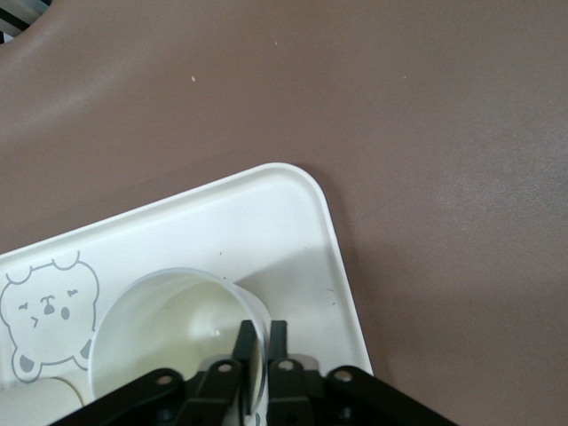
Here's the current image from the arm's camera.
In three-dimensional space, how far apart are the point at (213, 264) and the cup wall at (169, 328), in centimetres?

4.9 centimetres.

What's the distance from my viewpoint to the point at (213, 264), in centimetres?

23.4 centimetres.

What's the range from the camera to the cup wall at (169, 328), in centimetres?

20.5 centimetres.

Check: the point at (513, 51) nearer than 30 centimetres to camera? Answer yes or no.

Yes.

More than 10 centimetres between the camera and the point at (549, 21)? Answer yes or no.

Yes.

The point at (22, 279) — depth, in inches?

11.2 inches.

